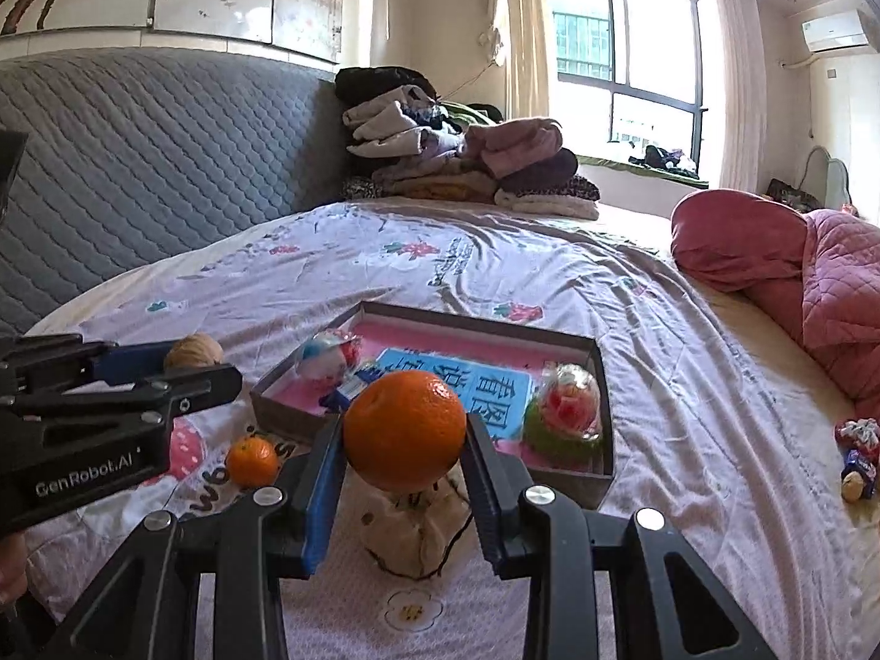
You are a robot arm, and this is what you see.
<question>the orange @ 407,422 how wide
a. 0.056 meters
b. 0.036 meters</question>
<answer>b.</answer>
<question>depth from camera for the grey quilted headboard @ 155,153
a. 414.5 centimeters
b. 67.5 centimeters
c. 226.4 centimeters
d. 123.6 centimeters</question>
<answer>b.</answer>
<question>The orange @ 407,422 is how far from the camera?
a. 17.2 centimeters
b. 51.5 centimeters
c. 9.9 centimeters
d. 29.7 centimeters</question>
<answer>c.</answer>
